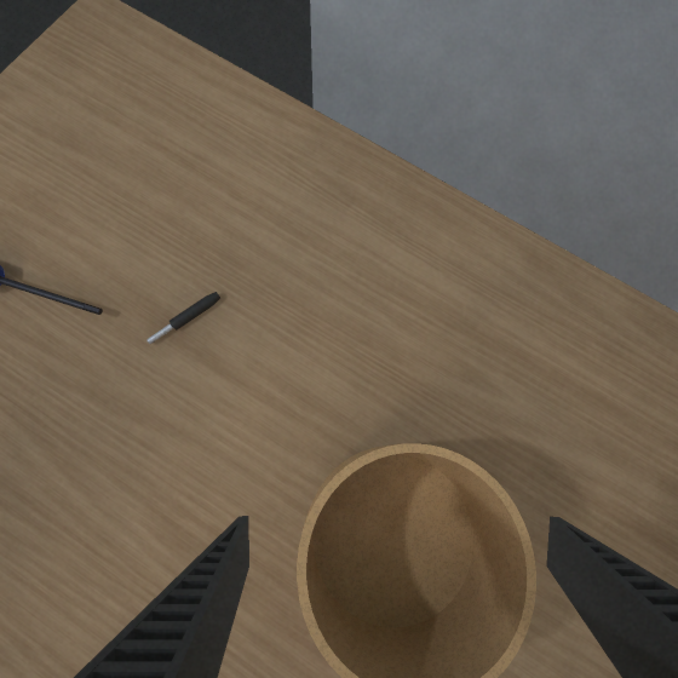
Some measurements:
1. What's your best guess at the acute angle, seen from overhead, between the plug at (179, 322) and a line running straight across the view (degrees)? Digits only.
38
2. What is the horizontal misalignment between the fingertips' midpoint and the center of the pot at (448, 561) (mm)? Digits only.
27
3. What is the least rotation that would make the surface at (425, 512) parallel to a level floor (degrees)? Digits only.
0
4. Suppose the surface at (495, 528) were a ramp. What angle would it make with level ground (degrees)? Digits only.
89
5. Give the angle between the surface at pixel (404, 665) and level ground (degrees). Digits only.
89
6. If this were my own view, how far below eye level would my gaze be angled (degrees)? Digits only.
76
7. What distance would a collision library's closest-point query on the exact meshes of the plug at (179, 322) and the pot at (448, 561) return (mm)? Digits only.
129
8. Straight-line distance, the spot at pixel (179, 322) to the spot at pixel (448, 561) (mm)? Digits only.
214
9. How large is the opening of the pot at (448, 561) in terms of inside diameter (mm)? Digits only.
94
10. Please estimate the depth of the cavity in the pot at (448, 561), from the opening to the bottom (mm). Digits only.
62
